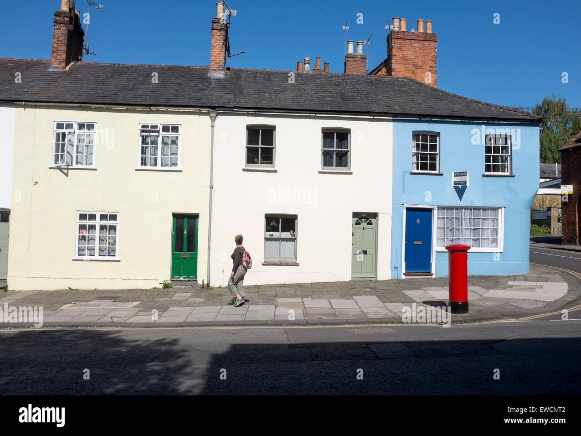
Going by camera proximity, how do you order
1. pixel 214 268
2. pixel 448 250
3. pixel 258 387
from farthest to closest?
pixel 214 268 → pixel 448 250 → pixel 258 387

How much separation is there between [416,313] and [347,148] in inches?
292

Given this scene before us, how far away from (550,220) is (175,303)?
1633 inches

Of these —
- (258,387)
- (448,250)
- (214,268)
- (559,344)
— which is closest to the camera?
(258,387)

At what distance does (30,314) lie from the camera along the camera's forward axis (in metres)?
11.0

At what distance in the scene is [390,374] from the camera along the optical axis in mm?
5956

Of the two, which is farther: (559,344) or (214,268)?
(214,268)

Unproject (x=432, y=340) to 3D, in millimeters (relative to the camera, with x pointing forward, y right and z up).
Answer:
(7975, 2556, -2207)

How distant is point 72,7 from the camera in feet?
60.0

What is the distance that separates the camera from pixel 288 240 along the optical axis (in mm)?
15852

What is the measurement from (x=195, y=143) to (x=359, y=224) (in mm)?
6551

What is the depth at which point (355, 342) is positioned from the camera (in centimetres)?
794

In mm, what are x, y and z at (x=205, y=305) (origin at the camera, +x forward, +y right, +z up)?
(12133, -2321, -2403)

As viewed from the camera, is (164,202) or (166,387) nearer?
(166,387)

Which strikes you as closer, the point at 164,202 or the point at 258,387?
the point at 258,387

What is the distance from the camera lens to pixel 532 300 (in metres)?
11.8

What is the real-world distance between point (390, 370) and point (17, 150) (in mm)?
15036

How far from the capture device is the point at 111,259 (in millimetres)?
15421

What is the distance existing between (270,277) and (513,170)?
985 cm

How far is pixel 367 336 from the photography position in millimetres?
8495

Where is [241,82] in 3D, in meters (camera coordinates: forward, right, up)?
(17.51, -1.93, 5.34)

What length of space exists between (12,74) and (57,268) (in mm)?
7920

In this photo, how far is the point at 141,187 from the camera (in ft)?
51.0
